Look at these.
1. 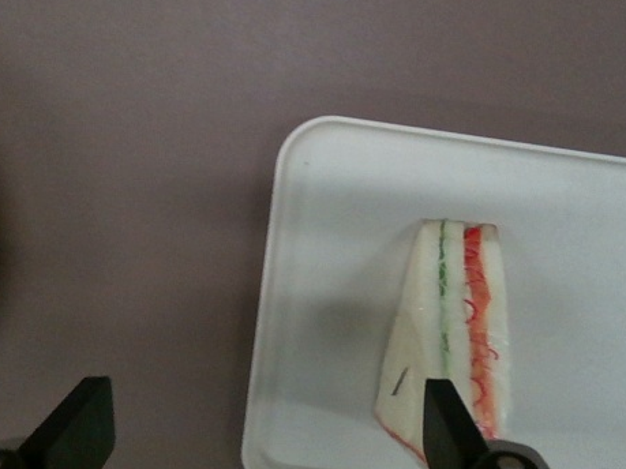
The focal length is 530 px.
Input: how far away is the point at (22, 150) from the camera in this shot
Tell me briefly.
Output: About 33.0 cm.
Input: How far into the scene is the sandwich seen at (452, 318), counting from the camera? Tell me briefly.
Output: Approximately 29.5 cm.
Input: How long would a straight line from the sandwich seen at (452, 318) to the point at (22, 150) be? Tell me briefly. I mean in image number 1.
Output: Around 28.1 cm, point to point.
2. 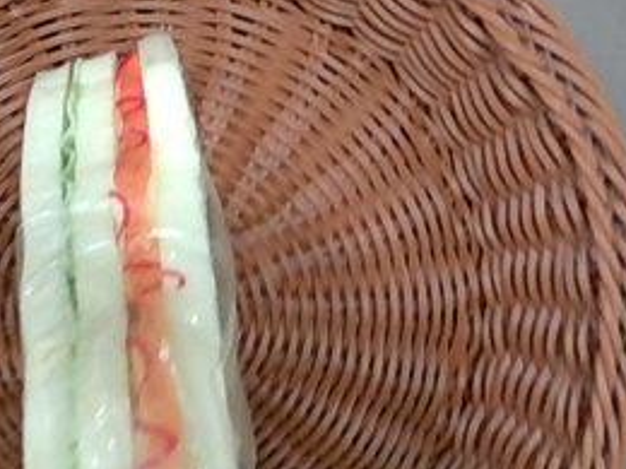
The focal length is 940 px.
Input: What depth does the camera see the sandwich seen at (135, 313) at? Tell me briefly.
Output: Somewhere near 22.1 cm.
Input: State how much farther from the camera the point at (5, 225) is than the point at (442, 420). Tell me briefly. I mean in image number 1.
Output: Around 21.7 cm deeper.
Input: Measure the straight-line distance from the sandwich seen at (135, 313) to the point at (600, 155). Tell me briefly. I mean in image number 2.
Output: Roughly 13.9 cm in a straight line.
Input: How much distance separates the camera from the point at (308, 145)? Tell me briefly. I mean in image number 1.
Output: 32.3 cm from the camera.
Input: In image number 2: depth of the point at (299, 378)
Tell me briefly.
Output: Depth: 31.8 cm.
